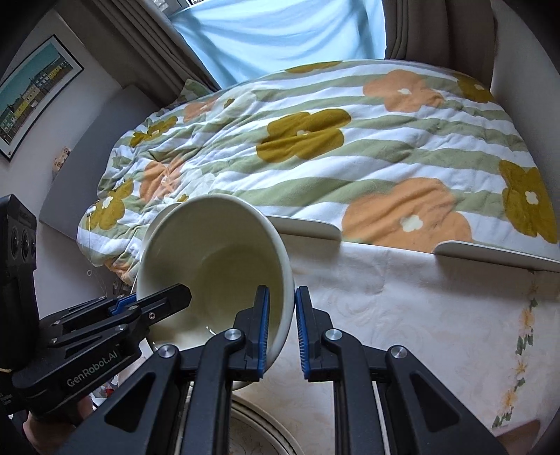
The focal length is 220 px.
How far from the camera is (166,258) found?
0.133 m

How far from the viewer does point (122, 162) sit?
797mm

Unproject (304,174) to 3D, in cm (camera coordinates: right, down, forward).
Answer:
(5.7, -15.1, 48.6)

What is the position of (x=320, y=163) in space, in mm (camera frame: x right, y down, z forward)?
(96, -180, 484)

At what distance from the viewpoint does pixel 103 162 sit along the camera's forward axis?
82.2 cm

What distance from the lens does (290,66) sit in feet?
3.053

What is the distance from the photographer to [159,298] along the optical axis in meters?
0.123

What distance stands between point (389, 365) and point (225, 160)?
0.684 meters

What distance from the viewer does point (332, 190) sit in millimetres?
455

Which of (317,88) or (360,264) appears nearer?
(360,264)

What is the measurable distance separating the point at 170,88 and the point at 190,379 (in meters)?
1.602

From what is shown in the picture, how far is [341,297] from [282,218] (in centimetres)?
10.0

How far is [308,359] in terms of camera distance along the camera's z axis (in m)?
0.065

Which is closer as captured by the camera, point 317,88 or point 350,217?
point 350,217

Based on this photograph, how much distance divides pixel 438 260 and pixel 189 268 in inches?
8.84

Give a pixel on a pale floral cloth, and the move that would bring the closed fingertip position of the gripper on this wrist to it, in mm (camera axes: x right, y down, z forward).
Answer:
(403, 315), offset (115, 36, 41)

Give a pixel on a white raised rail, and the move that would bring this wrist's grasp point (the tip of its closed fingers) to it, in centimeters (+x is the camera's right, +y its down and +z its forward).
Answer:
(308, 226), offset (2.8, -5.0, 9.0)

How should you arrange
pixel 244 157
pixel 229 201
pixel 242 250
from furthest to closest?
pixel 244 157 > pixel 242 250 > pixel 229 201

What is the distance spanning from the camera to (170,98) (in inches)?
43.44
